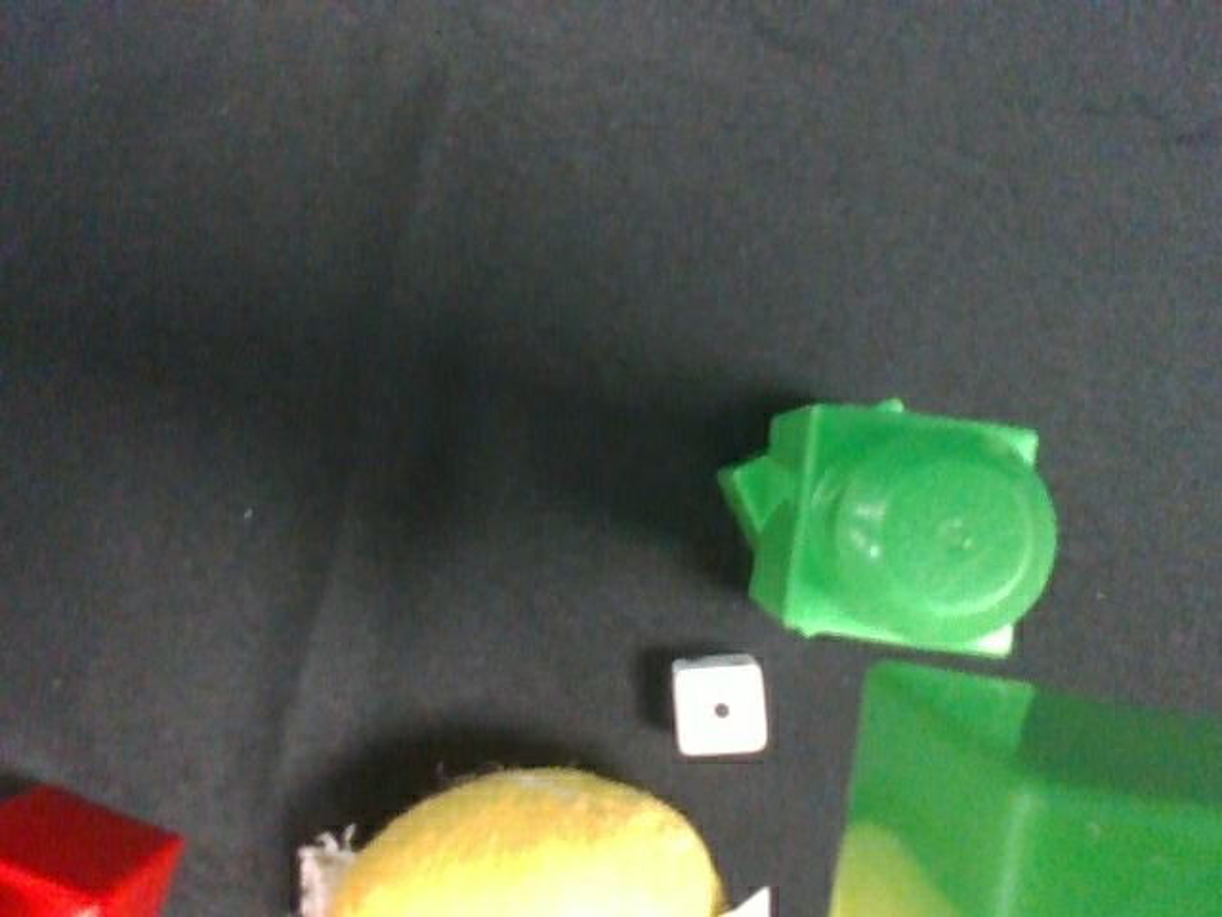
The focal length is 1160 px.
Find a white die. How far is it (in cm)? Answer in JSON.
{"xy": [718, 688], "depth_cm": 21.8}
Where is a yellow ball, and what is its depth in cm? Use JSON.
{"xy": [548, 841], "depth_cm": 18.8}
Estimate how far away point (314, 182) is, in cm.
23.6
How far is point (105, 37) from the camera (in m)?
0.237
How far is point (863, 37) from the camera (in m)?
0.233
